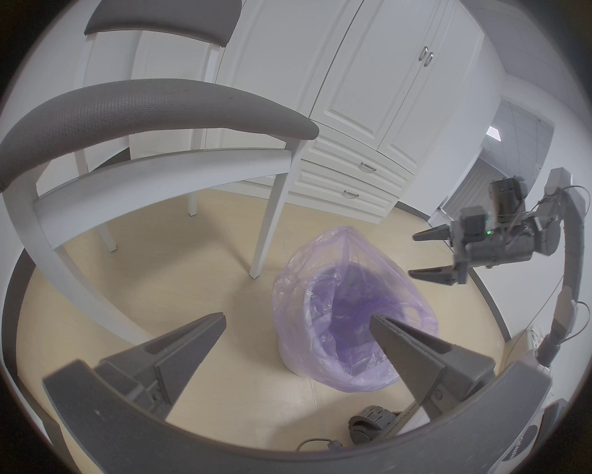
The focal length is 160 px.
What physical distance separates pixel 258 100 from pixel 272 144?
1.953 feet

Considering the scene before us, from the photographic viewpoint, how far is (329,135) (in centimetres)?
64.0

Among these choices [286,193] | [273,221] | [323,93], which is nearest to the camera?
[286,193]

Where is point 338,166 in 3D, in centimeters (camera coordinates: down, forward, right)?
(-36.2, 75.9, 21.8)

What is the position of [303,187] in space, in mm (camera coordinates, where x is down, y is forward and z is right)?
(-268, 828, 42)

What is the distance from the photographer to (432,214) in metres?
2.00

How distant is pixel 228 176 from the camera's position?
0.17m

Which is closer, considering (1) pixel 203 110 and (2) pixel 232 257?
(1) pixel 203 110

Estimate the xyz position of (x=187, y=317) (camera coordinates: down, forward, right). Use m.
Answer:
(0.201, 0.330, -0.271)

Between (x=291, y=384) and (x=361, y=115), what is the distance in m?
1.01

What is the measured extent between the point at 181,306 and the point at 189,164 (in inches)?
15.28

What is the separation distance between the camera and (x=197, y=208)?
0.61 metres

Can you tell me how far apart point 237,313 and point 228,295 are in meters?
0.06

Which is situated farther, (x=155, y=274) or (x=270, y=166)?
(x=155, y=274)

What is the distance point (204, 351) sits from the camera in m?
0.07

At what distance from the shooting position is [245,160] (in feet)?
0.57

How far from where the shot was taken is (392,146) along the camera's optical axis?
27.85 inches

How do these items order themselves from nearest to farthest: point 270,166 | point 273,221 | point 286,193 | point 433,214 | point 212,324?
point 212,324
point 270,166
point 286,193
point 273,221
point 433,214

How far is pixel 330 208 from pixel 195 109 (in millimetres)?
943

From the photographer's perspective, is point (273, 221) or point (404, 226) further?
point (404, 226)

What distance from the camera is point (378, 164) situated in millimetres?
771

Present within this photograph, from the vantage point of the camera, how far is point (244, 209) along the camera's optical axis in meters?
0.72

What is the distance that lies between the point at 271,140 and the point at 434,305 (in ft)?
4.07
